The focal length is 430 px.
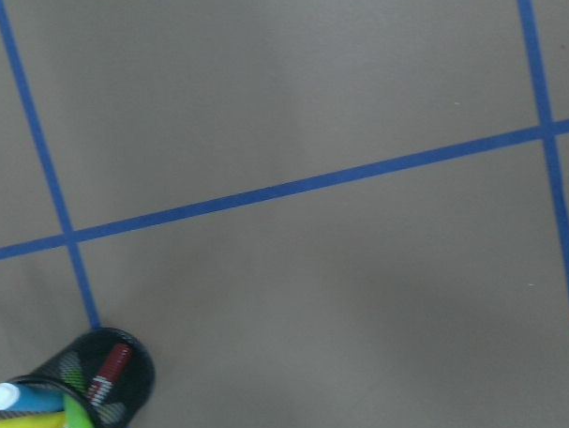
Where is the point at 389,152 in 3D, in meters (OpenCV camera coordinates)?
(0.082, -0.048, 0.337)

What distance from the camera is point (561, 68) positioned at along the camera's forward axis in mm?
317

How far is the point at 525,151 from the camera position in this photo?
32.7 cm

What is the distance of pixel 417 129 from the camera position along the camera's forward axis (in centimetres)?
33.3

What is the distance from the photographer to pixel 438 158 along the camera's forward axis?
13.15 inches

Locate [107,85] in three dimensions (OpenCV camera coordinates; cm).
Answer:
(-14.4, -10.4, 35.3)

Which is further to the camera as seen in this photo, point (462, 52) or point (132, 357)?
point (132, 357)

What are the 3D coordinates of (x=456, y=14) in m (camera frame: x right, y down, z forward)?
(0.128, -0.148, 0.320)

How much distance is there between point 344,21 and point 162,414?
363mm

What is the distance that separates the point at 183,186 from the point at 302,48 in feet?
0.475

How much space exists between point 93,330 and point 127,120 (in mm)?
184

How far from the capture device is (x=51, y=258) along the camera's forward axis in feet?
1.235

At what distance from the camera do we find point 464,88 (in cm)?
32.6

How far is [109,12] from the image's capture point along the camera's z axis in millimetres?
345

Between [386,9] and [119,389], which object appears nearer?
[386,9]

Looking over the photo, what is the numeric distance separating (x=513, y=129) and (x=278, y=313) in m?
0.234

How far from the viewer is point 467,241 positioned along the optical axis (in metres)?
0.339

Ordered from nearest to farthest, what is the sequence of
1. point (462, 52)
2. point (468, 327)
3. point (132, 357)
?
point (462, 52) → point (468, 327) → point (132, 357)

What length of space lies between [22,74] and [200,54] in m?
0.151

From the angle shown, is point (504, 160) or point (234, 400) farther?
point (234, 400)

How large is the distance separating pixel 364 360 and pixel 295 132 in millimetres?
196

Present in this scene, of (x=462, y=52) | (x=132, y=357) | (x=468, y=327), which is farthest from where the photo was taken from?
(x=132, y=357)

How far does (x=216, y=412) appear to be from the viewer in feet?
1.242
